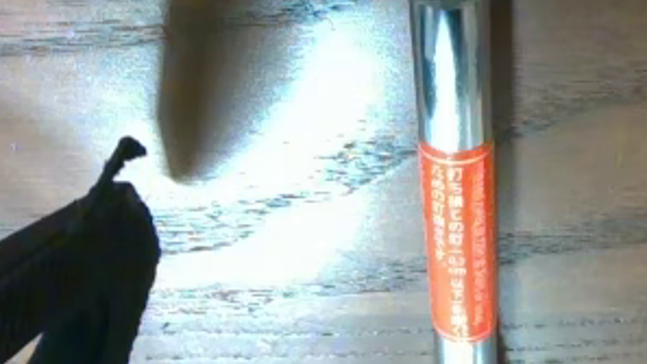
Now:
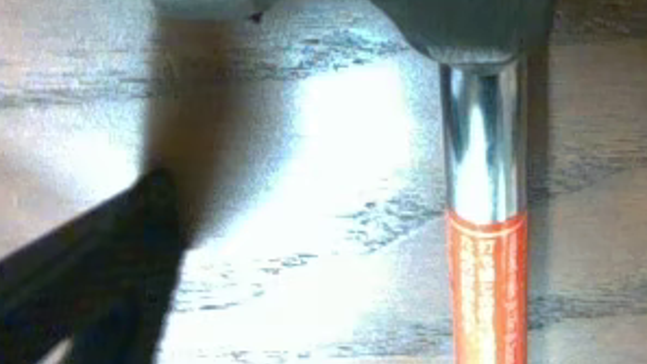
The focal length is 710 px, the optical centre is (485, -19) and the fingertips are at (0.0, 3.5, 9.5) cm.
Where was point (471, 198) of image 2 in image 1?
[439, 128]
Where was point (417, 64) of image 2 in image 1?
[390, 9]
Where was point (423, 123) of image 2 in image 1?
[398, 66]
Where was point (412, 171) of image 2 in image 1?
[388, 112]
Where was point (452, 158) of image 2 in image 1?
[422, 92]
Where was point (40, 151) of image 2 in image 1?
[37, 98]
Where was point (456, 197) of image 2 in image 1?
[426, 129]
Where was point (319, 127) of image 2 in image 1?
[301, 70]
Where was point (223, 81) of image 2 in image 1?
[210, 29]
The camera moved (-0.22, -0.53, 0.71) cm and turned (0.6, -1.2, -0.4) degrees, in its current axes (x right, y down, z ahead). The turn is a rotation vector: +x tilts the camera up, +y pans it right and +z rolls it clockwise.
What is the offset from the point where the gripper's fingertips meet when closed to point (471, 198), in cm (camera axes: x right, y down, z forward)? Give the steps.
In image 1: (439, 128)
Lens distortion: small
With the camera's turn undone = (439, 128) rotated by (-0.6, 1.2, 0.4) degrees = (453, 135)
Disparity in y = 135 - 198 = -63 px
Pixels from centre = 135 - (-19) = 154 px
Depth = (focal length * move down - pixels from centre * move ahead) / disparity = (710 * (-0.53) - 154 * 0.71) / (-63) = (-376.3 - 109.34) / (-63) = -485.64 / (-63) = 7.7 cm
Right of the camera = (x - centre x) * depth / focal length = (471 - 485) * 7.7 / 710 = -0.2 cm
Down from the camera = (y - centre y) * depth / focal length = (198 - (-19)) * 7.7 / 710 = 2.4 cm
From the fingertips = (right, down, depth) - fingertips = (-0.2, 2.4, 7.7) - (0.0, 3.5, 9.5) = (-0.2, -1.1, -1.8) cm
Between the fingers? maybe
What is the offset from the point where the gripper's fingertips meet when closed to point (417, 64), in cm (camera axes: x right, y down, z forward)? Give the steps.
In image 1: (390, 9)
Lens distortion: small
With the camera's turn undone = (390, 9) rotated by (-0.6, 1.2, 0.4) degrees = (405, 16)
Disparity in y = 16 - 64 = -48 px
Pixels from centre = 16 - (-19) = 35 px
Depth = (focal length * move down - pixels from centre * move ahead) / disparity = (710 * (-0.53) - 35 * 0.71) / (-48) = (-376.3 - 24.85) / (-48) = -401.15 / (-48) = 8.4 cm
Right of the camera = (x - centre x) * depth / focal length = (417 - 485) * 8.4 / 710 = -0.8 cm
Down from the camera = (y - centre y) * depth / focal length = (64 - (-19)) * 8.4 / 710 = 1.0 cm
From the fingertips = (right, down, depth) - fingertips = (-0.8, 1.0, 8.4) - (0.0, 3.5, 9.5) = (-0.8, -2.5, -1.1) cm
Between the fingers? no
